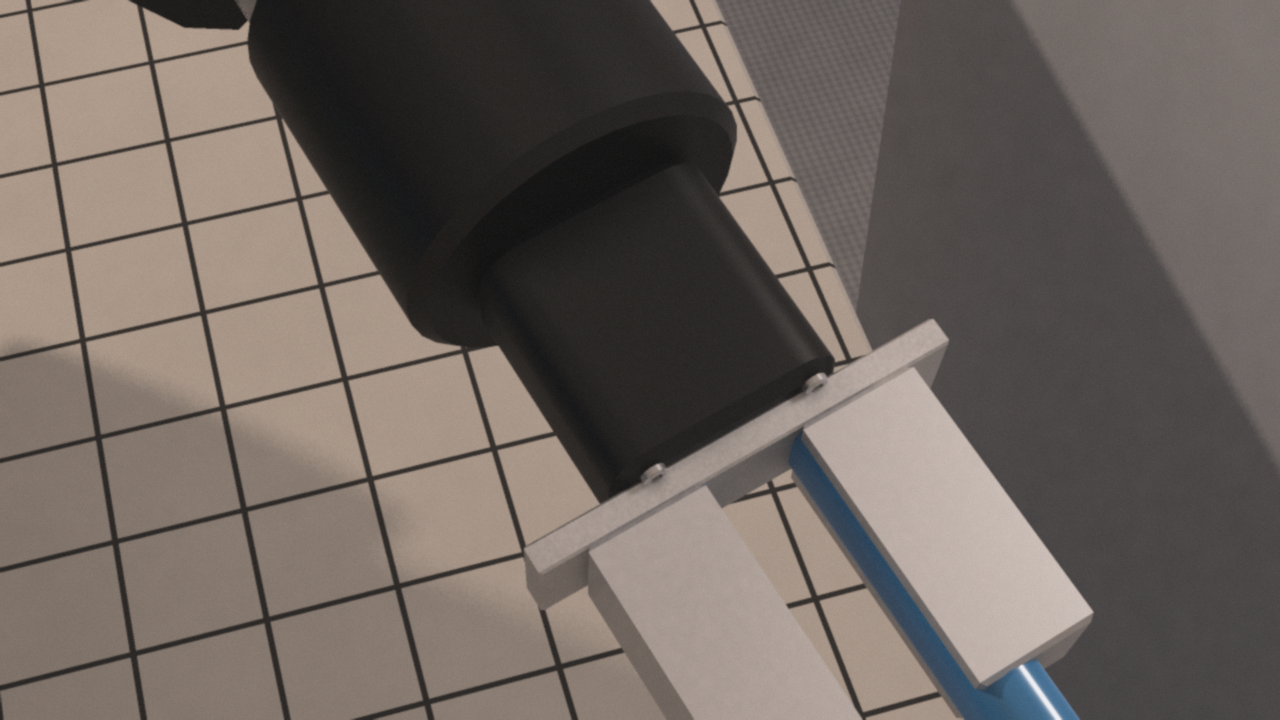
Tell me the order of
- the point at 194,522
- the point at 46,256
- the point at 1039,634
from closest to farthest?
the point at 1039,634 → the point at 194,522 → the point at 46,256

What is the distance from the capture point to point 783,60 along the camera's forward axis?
200.2cm

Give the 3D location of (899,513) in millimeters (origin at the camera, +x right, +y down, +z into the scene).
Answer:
(45, 27, 344)

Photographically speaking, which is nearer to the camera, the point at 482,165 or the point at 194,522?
the point at 482,165

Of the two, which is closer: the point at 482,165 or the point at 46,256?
the point at 482,165

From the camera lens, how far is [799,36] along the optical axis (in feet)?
6.632

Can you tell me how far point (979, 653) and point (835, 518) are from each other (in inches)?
1.48

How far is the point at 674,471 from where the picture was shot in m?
0.347

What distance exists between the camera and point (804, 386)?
1.156 feet

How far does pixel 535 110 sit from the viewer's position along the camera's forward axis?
1.139 feet

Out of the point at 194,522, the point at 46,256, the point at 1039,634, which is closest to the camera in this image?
the point at 1039,634

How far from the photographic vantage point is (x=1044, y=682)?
0.334 m

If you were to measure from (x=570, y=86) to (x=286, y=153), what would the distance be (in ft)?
1.115

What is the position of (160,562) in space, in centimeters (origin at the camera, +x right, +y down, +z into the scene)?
(-14.1, 5.9, 57.8)

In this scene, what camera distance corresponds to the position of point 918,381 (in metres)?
0.355

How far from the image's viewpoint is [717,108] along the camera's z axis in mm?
369

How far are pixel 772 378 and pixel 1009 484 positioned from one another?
0.881 m

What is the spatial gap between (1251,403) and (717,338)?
57.4 centimetres

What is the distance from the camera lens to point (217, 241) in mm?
648

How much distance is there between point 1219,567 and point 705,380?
2.143 ft

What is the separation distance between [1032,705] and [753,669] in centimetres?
4.7

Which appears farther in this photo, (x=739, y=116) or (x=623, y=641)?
(x=739, y=116)

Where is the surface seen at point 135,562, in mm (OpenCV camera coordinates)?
(-148, 59, 578)
